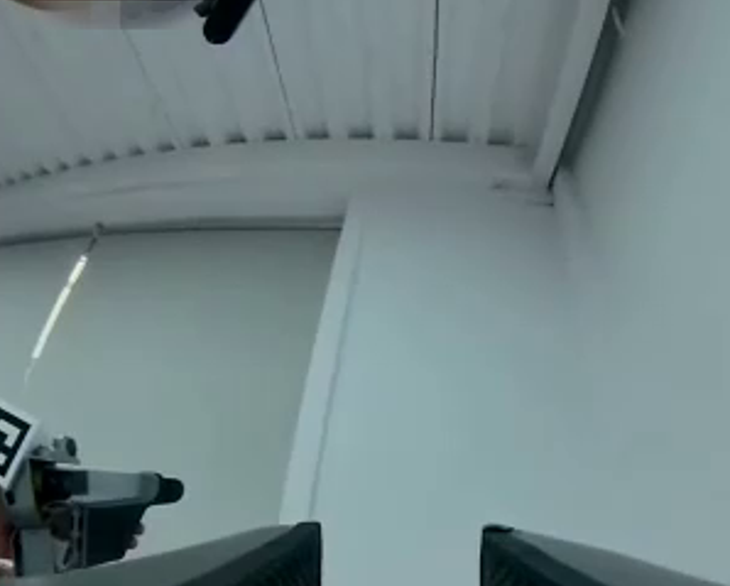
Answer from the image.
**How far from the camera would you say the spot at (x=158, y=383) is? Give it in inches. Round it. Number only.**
62

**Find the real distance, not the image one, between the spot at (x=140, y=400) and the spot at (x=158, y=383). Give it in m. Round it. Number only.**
0.11

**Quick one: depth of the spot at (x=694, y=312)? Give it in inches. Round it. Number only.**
29

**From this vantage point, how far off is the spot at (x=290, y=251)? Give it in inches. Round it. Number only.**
78

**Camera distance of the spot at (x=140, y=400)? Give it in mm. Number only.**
1537

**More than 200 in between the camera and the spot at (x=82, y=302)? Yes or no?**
no

